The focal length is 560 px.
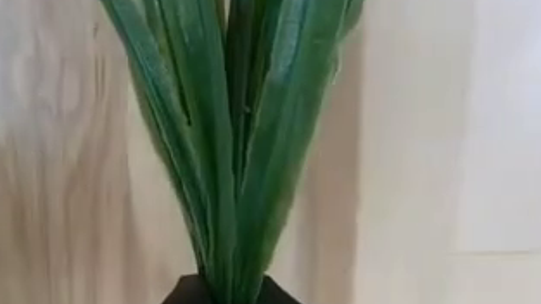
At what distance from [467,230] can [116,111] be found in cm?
9.9

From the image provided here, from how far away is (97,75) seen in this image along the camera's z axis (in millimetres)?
131

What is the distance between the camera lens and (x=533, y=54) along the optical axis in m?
0.157

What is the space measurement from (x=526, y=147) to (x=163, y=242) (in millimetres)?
99

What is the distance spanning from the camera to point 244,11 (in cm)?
10.4

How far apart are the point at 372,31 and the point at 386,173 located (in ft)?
0.118

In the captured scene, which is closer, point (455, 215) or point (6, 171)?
point (6, 171)

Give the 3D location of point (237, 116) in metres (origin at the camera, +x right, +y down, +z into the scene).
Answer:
(-0.006, -0.006, 0.103)

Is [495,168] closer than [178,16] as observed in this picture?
No

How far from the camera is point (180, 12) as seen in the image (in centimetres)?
9.9

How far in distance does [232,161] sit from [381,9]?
2.61 inches

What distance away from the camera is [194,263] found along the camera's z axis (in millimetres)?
142

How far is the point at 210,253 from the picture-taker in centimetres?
10.1

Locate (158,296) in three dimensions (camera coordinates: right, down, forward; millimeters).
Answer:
(-29, 38, 141)

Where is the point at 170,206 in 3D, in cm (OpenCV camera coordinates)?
(-2.5, 1.4, 13.9)

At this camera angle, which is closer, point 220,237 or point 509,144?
point 220,237

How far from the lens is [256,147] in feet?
0.332

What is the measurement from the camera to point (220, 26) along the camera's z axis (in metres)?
0.103

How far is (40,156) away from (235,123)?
0.056 metres

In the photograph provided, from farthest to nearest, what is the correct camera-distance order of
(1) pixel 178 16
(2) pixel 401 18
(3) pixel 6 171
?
(2) pixel 401 18
(3) pixel 6 171
(1) pixel 178 16

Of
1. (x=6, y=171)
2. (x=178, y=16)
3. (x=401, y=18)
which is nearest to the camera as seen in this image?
(x=178, y=16)

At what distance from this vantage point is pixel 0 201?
0.128m

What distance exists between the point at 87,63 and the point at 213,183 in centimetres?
5.1
